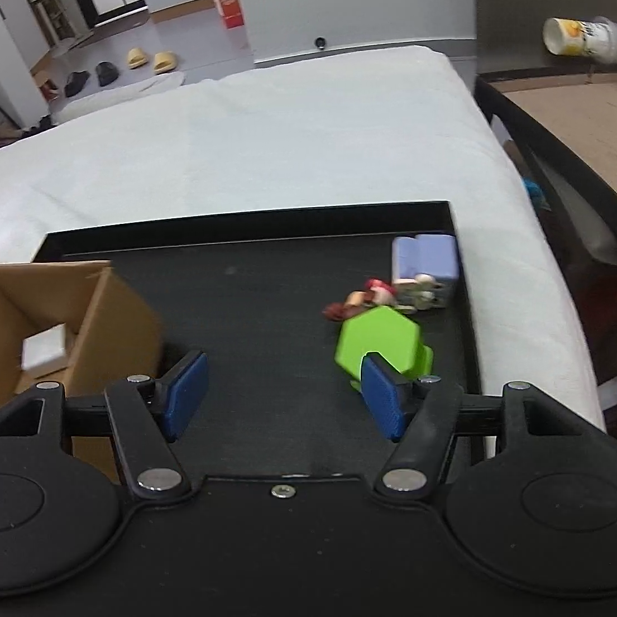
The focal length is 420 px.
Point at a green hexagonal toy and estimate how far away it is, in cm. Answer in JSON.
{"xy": [381, 341], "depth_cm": 23.8}
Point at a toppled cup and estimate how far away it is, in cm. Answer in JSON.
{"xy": [579, 37], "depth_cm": 45.3}
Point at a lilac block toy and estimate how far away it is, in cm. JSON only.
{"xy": [425, 260], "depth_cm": 27.8}
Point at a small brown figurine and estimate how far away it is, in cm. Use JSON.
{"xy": [364, 302], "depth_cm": 27.7}
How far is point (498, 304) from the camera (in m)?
0.284
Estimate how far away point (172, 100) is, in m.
0.597
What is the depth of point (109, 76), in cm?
184.0
